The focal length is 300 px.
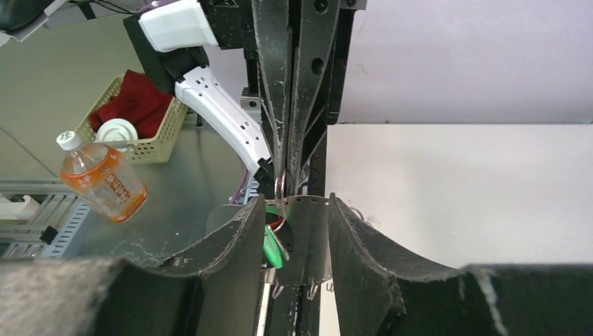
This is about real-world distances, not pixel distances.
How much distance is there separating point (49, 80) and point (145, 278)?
1.301 m

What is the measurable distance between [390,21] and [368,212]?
394 millimetres

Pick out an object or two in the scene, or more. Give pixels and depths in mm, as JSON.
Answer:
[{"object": "bottle", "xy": [101, 183], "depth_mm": 528}]

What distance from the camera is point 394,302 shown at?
49mm

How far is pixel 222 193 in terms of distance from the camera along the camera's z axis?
0.642 m

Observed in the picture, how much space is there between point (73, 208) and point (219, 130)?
41.3 cm

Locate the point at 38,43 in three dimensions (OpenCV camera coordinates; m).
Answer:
(-0.951, -0.454, 1.091)

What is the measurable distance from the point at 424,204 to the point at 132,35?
1.891 feet

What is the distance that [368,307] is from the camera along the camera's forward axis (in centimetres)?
6.4

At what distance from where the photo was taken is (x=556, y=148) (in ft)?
2.151

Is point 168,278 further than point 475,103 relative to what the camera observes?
No

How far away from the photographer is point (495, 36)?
24.50 inches

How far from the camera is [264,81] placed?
0.183 m

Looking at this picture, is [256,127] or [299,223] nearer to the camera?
[299,223]

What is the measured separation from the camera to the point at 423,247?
53.4 centimetres

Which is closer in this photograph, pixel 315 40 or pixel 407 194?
pixel 315 40

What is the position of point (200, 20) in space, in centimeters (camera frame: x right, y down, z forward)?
(-11.2, -16.8, 34.1)

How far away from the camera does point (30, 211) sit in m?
0.650
